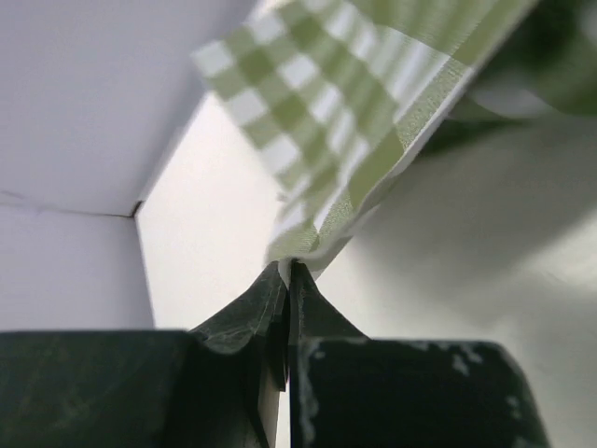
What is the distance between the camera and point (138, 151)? 0.526 metres
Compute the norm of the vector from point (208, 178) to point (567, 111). 0.361 metres
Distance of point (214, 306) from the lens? 0.405 metres
